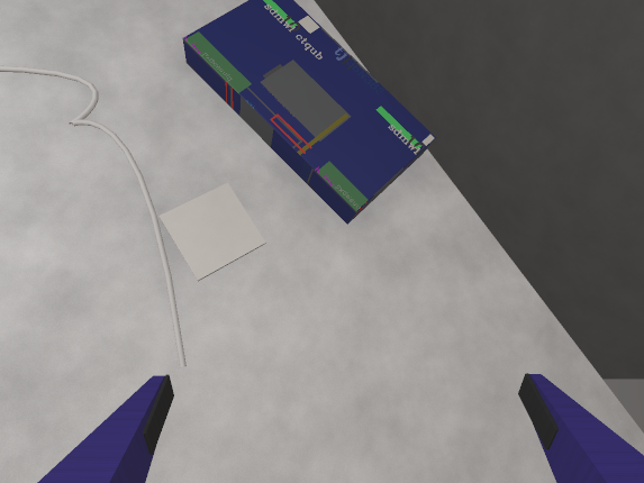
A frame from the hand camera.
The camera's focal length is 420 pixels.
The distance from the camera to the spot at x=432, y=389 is 371 millimetres.
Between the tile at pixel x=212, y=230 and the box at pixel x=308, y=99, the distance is 151 millimetres.
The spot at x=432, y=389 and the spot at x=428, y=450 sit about 50 millimetres from each other.
